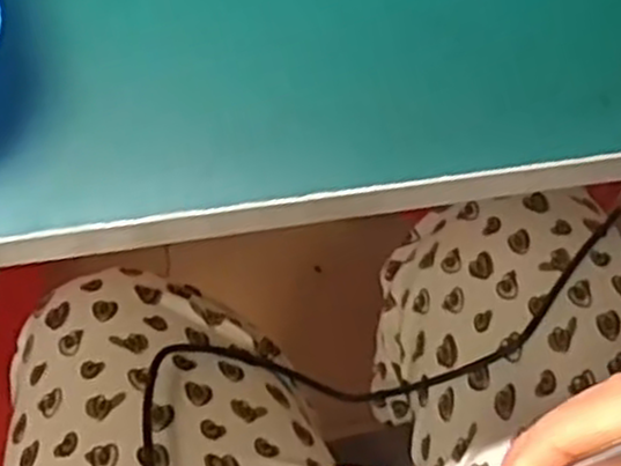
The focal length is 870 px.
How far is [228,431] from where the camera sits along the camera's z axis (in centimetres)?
49.3

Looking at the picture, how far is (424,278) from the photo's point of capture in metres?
0.58

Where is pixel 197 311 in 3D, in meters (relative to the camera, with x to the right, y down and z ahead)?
(-0.072, 0.050, 0.560)

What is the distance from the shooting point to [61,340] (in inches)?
21.02

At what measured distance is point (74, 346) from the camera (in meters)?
0.53

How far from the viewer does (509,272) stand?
0.54 m

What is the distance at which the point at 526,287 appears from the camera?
1.721 ft

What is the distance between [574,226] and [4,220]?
383mm

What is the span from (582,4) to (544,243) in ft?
0.82

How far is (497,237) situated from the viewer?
0.56 meters

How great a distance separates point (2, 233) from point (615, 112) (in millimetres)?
206

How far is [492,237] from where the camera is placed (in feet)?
1.83

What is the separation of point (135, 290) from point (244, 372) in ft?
0.29

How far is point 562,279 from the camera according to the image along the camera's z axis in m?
0.52

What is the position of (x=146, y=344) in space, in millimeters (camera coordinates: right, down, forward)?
(-98, 66, 527)

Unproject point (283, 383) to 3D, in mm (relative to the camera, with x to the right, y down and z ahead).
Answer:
(-16, 95, 555)

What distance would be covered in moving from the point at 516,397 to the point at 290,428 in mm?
133
